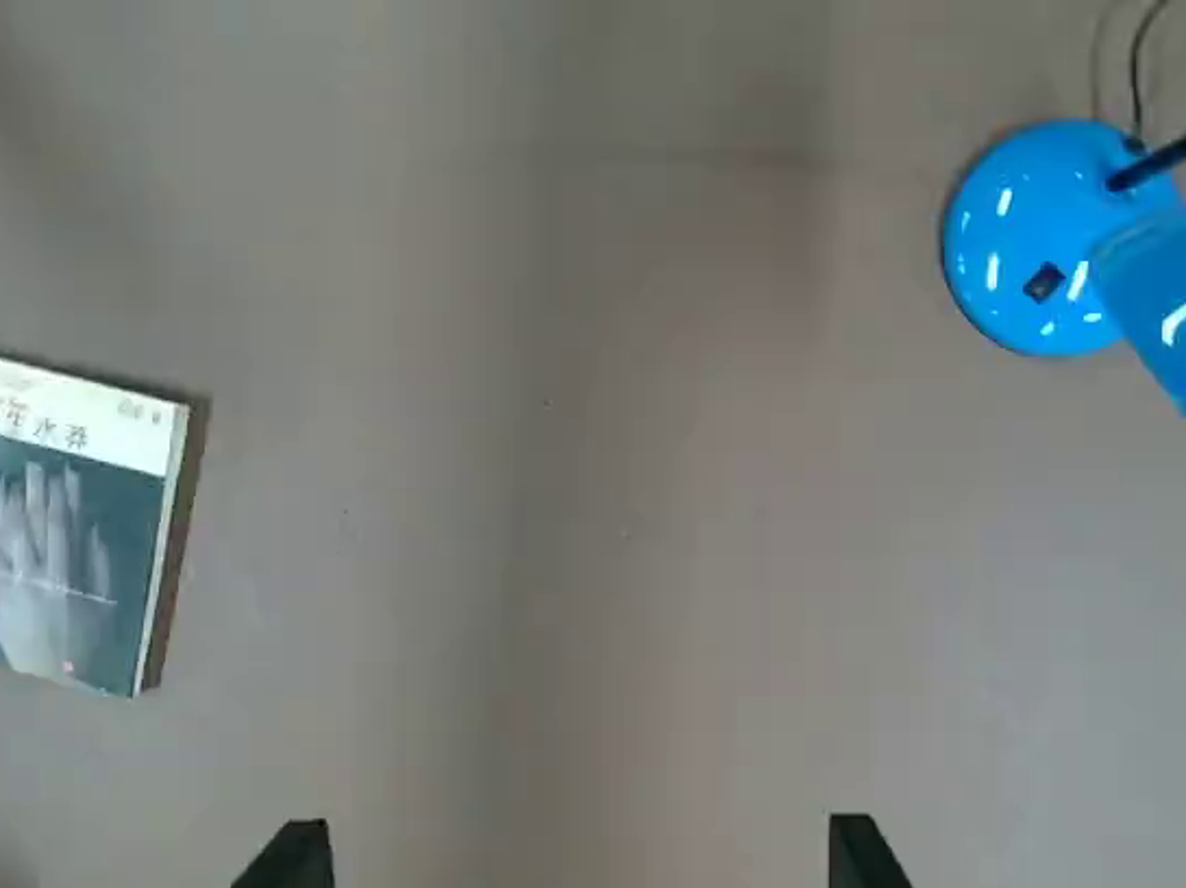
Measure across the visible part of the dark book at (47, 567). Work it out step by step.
Real size ≈ 21.3 cm
Endpoints: (35, 674), (70, 377)
Size in pixels = √((70 - 35)² + (674 - 377)²) = 299 px
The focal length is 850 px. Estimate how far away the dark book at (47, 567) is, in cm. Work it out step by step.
Distance = focal length × real size / size in pixels = 850 × 21.3 / 299 = 60.6 cm
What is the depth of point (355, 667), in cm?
58.1
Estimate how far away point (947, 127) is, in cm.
52.0
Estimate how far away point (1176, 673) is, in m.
0.542
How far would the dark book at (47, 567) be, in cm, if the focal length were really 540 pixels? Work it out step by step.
Distance = focal length × real size / size in pixels = 540 × 21.3 / 299 = 38.5 cm
